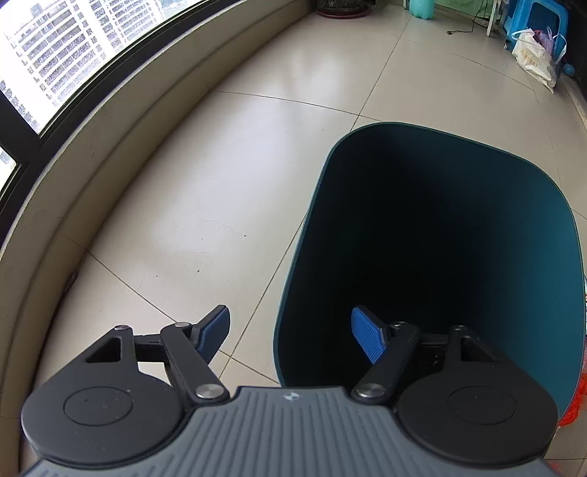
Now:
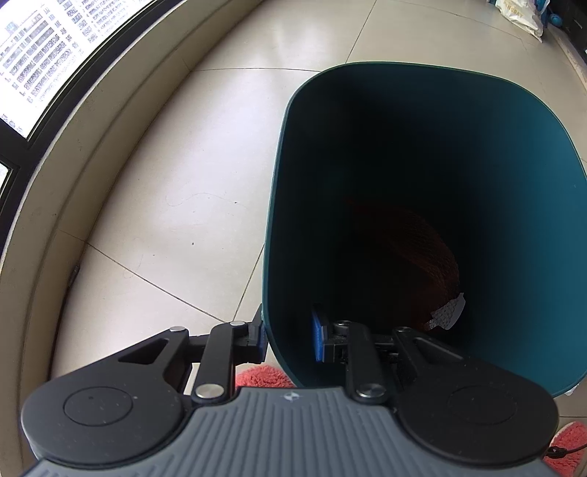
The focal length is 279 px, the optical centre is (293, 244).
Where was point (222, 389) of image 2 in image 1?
on the gripper
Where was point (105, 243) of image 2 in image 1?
[107, 255]
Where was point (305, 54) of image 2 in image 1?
[325, 91]
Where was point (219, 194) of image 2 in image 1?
[229, 224]
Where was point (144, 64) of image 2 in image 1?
[165, 79]
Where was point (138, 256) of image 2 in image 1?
[140, 274]
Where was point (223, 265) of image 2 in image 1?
[228, 296]
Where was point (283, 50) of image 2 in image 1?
[304, 85]
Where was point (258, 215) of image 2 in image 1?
[267, 251]
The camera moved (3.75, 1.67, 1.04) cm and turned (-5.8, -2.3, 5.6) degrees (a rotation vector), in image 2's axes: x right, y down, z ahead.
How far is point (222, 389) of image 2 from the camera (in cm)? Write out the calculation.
Same point in image 1: it moves with the camera, so can't triangulate
Depth by eye: about 6.5 cm
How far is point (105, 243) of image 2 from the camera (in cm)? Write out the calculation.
Same point in image 1: (107, 255)
Lens distortion: too large to triangulate
Depth by eye: about 61.4 cm
